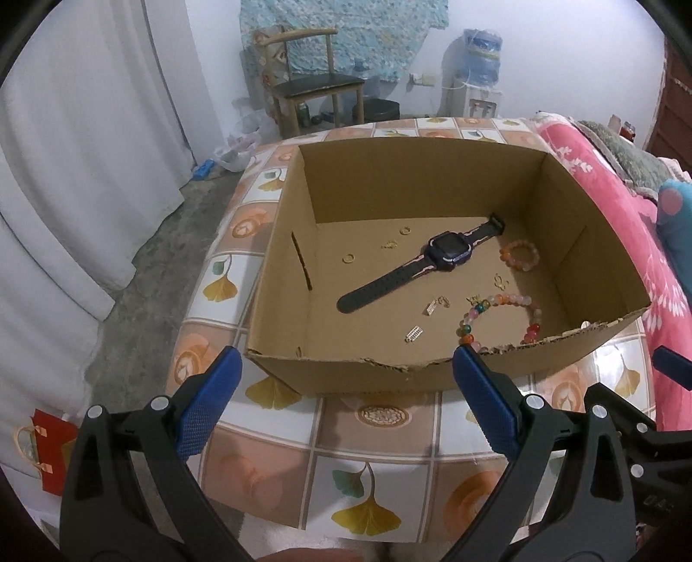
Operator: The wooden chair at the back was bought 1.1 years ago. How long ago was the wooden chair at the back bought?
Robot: 1.1 years ago
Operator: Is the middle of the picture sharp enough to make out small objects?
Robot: Yes, reasonably sharp
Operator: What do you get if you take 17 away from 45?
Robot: Taking 17 away from 45 leaves 28.
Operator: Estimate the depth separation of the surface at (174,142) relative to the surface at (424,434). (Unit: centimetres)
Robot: ~96.6 centimetres
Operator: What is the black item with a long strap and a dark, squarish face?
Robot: A wristwatch
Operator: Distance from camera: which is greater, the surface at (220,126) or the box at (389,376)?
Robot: the surface at (220,126)
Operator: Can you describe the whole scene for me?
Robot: An open cardboard box holding a few accessories sits on a table with a patterned tile-like cover, with black and blue gripper parts in the foreground. Behind it are a wooden chair and a large water bottle near a pale wall, with a white curtain on the left and pink bedding on the right.
